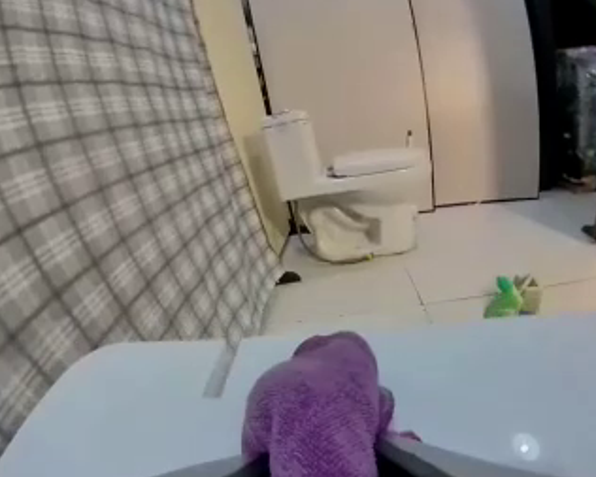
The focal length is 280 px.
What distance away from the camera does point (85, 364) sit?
176 mm

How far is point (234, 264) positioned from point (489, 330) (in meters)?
0.717

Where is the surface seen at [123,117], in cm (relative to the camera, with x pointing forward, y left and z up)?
(45.6, 29.7, 21.8)

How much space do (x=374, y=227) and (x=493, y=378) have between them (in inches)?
46.16

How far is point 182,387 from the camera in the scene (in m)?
0.143

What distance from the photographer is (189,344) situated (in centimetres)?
18.0

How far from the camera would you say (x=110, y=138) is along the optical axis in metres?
0.418

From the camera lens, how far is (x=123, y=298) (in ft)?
1.222

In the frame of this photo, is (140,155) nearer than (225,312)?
Yes

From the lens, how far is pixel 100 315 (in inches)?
12.73

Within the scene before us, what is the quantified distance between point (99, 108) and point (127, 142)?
7.5 cm

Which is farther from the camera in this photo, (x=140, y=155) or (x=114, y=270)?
(x=140, y=155)

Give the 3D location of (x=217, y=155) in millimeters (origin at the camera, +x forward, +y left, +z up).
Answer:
(835, 232, 246)

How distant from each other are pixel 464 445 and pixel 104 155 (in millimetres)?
526

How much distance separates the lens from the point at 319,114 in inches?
63.12

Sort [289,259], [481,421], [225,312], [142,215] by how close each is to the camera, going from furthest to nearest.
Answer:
[289,259], [225,312], [142,215], [481,421]

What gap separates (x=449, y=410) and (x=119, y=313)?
41.2 centimetres

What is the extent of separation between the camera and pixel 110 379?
0.157 m

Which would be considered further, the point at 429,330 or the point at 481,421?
the point at 429,330

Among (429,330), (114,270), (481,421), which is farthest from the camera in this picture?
(114,270)

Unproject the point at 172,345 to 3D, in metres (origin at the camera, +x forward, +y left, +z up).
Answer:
(0.181, 0.089, -0.072)

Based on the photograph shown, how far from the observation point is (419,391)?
113 mm

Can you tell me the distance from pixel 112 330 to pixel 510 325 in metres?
0.432
